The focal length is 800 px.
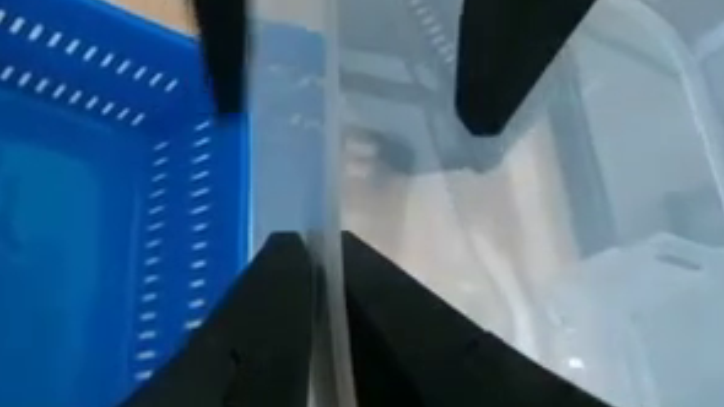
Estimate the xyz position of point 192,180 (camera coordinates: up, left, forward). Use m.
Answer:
(0.009, 0.064, 0.291)

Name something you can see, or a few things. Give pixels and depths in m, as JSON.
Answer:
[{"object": "blue basket", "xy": [60, 221], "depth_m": 0.286}]

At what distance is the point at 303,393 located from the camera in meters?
0.07

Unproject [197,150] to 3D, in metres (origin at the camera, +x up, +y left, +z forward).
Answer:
(0.020, 0.063, 0.294)

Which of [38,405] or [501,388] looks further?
[38,405]

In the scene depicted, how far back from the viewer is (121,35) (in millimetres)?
260

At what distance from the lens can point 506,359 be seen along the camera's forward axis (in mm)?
73

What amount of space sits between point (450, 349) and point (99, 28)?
0.22 m

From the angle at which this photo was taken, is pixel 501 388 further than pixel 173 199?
No

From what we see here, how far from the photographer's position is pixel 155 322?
280 mm

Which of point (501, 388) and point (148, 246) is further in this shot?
point (148, 246)

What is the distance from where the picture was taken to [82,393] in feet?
0.89

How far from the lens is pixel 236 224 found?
0.885ft

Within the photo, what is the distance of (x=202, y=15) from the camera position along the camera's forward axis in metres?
0.10

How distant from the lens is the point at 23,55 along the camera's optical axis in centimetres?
26.1

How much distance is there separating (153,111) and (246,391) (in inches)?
9.85

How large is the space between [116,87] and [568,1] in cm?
21.2

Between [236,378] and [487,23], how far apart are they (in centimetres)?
7.1
